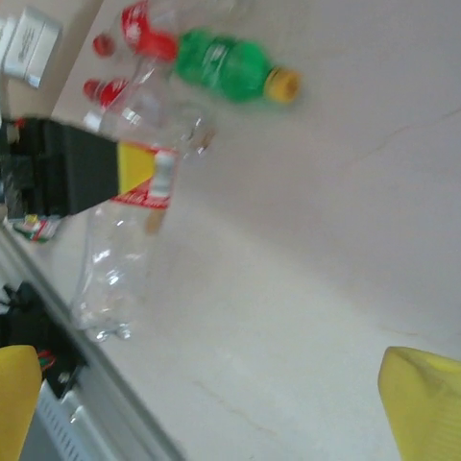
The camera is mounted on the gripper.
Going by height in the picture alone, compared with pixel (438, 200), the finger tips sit lower.
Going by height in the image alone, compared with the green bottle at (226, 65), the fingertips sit lower.
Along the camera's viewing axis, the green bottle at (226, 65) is 36 cm out.
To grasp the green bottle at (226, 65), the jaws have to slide right.
